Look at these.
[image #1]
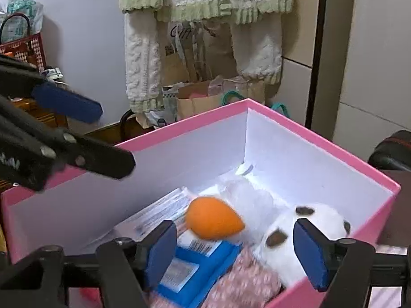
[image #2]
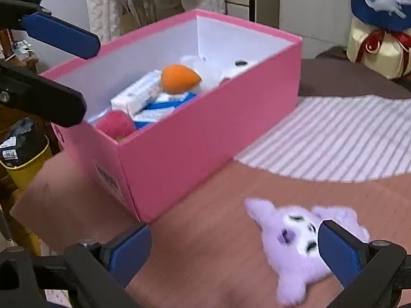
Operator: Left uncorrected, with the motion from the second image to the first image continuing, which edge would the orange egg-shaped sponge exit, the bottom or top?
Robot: Bottom
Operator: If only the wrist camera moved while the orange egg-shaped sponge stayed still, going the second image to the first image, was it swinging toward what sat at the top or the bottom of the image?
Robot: The top
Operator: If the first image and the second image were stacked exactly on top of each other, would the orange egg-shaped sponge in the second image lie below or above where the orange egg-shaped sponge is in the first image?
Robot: Above
